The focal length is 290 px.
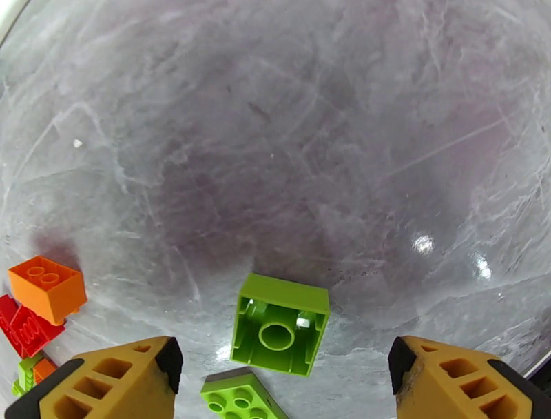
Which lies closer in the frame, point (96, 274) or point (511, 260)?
point (511, 260)

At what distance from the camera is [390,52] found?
0.310ft

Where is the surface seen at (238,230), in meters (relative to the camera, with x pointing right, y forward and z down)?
(-0.017, 0.113, 0.008)

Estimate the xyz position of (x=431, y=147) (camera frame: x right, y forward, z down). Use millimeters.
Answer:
(58, 99, -25)

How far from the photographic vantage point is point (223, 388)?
12.0 centimetres

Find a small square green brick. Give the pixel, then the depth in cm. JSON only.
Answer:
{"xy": [281, 334], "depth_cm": 10.1}

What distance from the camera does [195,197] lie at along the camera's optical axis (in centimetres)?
11.3

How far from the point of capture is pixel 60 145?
11.6 centimetres

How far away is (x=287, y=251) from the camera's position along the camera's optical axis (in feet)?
0.369

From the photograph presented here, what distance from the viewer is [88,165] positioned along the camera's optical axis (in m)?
0.116

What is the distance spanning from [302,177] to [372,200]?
0.092ft

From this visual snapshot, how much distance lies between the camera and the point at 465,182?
100 millimetres

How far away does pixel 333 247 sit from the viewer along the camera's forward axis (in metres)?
0.110

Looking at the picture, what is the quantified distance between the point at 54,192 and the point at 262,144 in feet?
0.401

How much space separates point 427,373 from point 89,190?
0.158 metres

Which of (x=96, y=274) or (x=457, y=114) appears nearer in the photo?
(x=457, y=114)

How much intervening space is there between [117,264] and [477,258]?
0.170 metres
